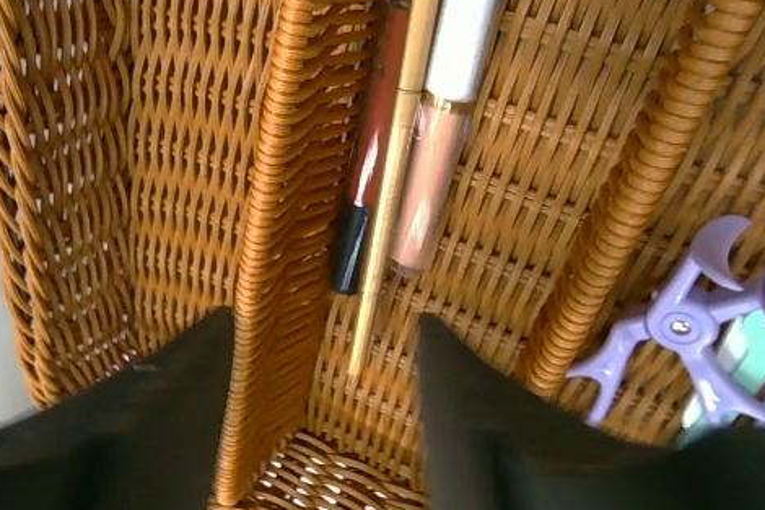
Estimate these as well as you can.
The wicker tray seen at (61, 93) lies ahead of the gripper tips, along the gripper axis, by 0.095 metres.
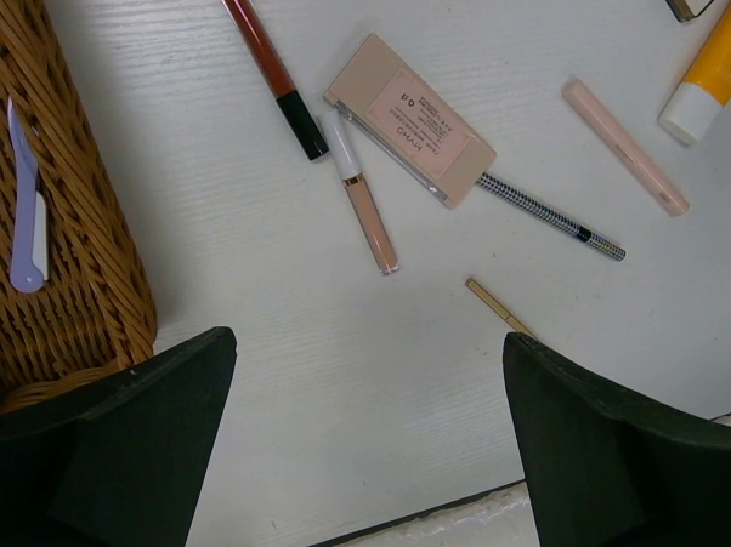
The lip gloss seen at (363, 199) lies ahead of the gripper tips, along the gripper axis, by 0.138 metres.
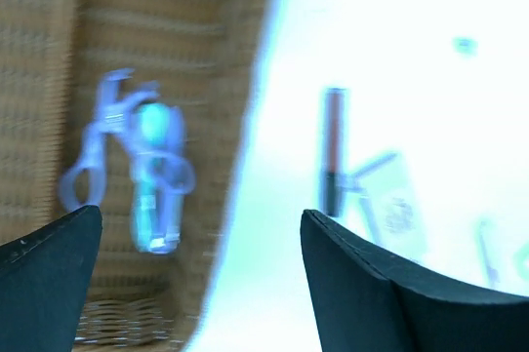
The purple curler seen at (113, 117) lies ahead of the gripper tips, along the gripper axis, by 0.102 metres.
